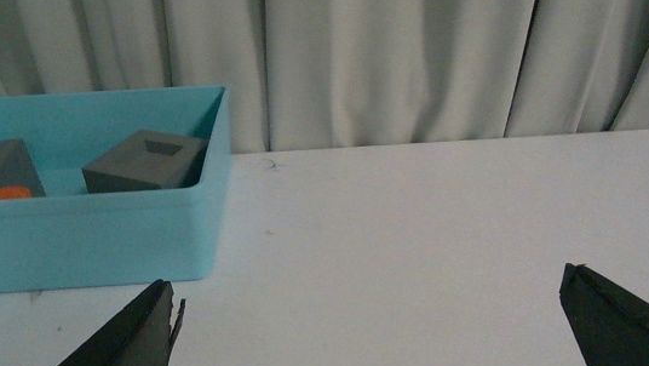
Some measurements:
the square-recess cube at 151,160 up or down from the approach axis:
down
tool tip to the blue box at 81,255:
38 centimetres
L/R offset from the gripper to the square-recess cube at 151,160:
left by 16 centimetres
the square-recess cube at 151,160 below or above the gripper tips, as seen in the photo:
above
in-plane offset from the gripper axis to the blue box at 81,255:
left by 21 centimetres, down by 20 centimetres
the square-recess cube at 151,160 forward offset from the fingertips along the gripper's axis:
34 centimetres
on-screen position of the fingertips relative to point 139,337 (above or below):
above
